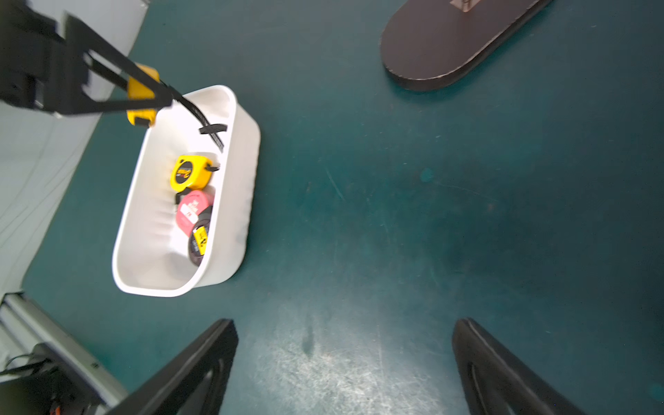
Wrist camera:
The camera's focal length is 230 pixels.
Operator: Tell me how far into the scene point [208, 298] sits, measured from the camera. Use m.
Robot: 0.310 metres
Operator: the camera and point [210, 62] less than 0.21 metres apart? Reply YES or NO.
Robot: NO
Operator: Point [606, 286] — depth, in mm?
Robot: 183 millimetres
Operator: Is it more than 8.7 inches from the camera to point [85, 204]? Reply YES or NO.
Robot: YES
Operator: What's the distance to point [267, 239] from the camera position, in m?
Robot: 0.302 metres
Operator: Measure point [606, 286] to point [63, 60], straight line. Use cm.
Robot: 44.0 centimetres
